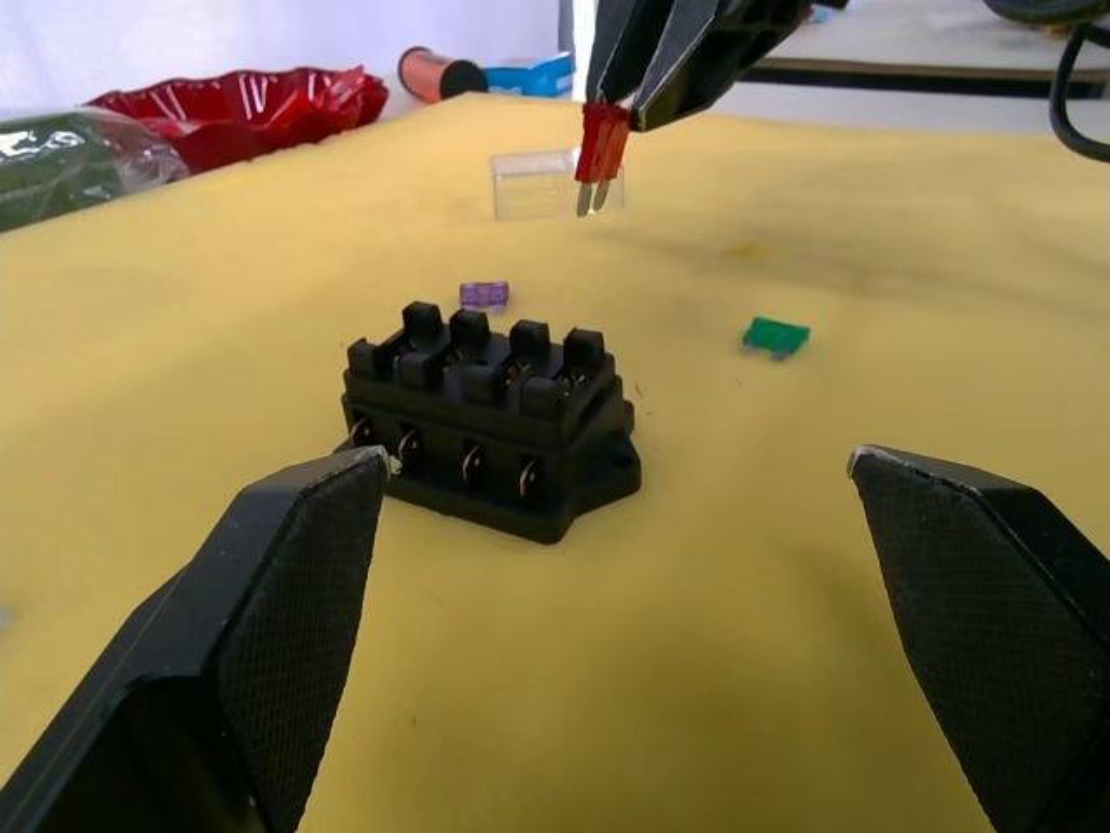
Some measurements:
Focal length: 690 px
- If a photographer sorted just the red fuse seen at x=599, y=153 and the green fuse seen at x=774, y=339 into near and far layers, would the green fuse seen at x=774, y=339 go in the foreground or the background?
- the background
- To lose sight of the green fuse seen at x=774, y=339 as quickly as possible by panning, which way should the camera go, right or left?
- left
- For a time-of-flight sensor at the lens, would the red fuse seen at x=599, y=153 or the green fuse seen at x=774, y=339 return its echo later? Answer the green fuse seen at x=774, y=339 or the red fuse seen at x=599, y=153.
- the green fuse
- If the red fuse seen at x=599, y=153 slides left in the image, does the sideways gap between it and the green fuse seen at x=774, y=339 get smaller?
- no
